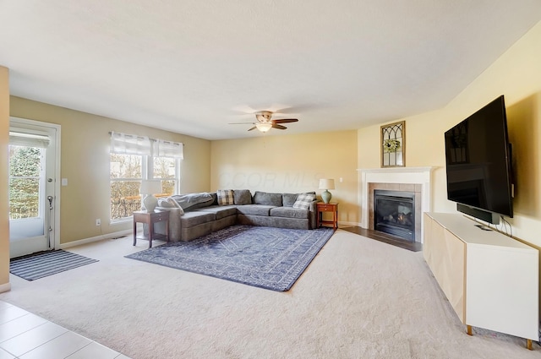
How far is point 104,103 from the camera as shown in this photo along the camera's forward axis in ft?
12.2

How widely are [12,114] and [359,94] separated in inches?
201

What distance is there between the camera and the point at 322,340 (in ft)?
5.69

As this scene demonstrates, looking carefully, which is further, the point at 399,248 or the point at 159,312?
the point at 399,248

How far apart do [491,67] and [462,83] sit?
0.45m

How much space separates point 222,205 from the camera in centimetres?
618

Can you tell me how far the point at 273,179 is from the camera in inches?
261

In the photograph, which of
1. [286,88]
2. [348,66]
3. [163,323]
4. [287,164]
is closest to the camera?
[163,323]

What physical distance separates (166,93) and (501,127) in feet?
12.2

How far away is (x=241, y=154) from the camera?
276 inches

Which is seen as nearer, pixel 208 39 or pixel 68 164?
pixel 208 39

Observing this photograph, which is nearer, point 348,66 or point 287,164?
point 348,66

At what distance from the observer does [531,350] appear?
65.1 inches

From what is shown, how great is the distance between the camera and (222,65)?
246cm

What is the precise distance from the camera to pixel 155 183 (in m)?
4.36

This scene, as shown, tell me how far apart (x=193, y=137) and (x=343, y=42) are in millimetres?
5506

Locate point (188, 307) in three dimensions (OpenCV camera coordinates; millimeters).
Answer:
(-781, 1218, 2166)

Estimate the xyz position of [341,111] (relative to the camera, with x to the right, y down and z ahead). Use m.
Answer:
(1.30, -1.23, 4.16)

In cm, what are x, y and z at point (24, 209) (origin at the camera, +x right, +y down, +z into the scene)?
(-378, 46, 352)

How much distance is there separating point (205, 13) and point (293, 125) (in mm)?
3703

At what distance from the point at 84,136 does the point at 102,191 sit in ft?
3.52

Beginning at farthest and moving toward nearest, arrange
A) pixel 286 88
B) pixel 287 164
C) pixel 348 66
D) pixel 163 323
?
pixel 287 164
pixel 286 88
pixel 348 66
pixel 163 323

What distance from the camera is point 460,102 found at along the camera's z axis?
3.27 metres
